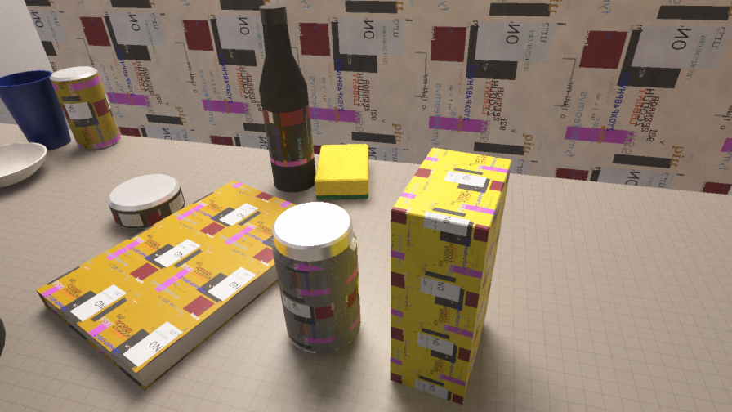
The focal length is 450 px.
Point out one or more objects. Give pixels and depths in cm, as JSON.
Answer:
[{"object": "cup", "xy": [35, 108], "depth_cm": 70.5}, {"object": "jar", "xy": [318, 275], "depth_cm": 33.4}, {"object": "box", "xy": [444, 268], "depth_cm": 28.1}, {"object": "book", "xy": [172, 281], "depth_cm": 43.8}]

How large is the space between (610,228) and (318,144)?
0.725 meters

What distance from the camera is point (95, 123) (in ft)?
2.363

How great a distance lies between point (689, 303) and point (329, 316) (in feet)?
1.121

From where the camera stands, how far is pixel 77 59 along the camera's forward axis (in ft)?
3.779

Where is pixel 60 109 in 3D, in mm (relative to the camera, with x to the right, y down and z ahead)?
(-506, -160, 742)

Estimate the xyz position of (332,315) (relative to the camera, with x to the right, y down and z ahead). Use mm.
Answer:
(-27, 87, 360)

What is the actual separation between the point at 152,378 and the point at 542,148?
2.802 ft

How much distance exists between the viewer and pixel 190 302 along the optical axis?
1.354 feet

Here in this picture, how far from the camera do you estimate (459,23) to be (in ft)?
2.858

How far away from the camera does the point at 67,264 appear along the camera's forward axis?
50.0cm

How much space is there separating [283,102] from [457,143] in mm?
555

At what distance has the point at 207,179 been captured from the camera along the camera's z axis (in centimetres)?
65.2

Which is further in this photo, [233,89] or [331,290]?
[233,89]

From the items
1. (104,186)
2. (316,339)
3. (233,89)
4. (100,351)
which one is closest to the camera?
(316,339)

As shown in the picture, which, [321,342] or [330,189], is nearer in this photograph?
[321,342]

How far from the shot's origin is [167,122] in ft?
3.892

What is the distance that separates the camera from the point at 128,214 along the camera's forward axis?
1.750 feet
